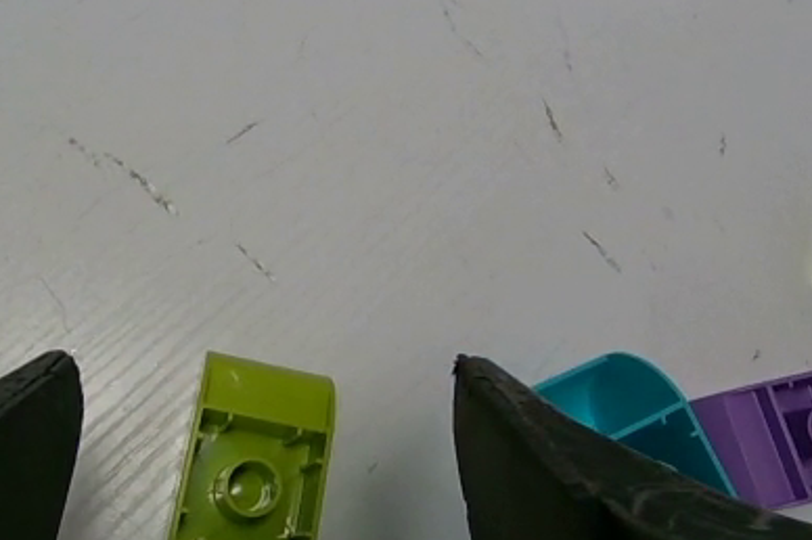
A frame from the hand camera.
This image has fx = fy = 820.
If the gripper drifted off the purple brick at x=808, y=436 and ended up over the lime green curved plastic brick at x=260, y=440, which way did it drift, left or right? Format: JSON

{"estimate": "left"}

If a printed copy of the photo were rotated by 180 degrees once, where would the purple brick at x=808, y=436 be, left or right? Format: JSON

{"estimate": "left"}

